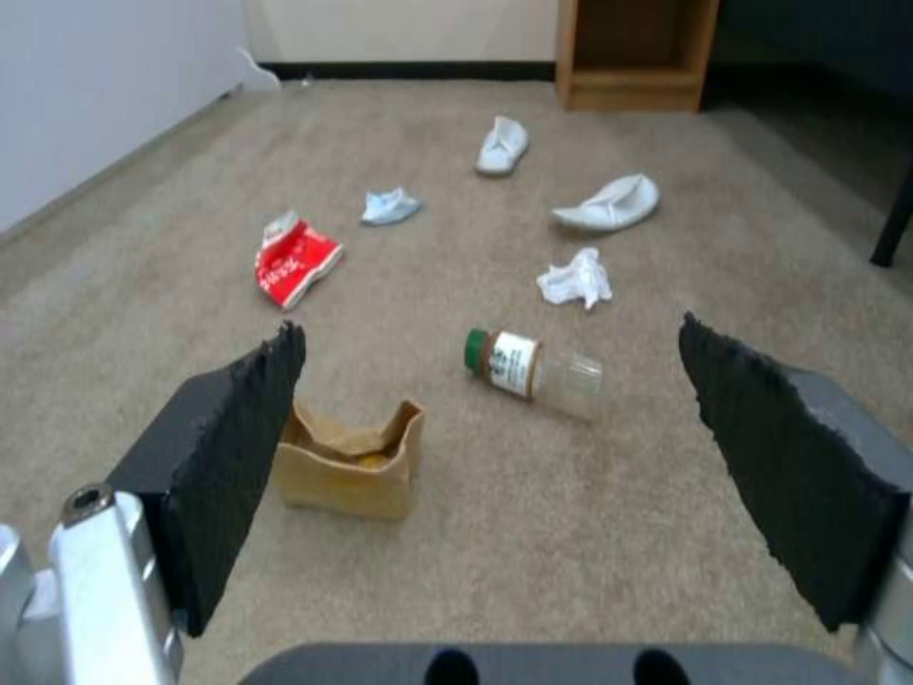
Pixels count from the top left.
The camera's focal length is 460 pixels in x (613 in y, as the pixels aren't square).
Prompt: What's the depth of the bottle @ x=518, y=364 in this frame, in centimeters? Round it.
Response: 54 centimeters

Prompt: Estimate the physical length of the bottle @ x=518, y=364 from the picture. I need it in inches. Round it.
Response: 6 inches

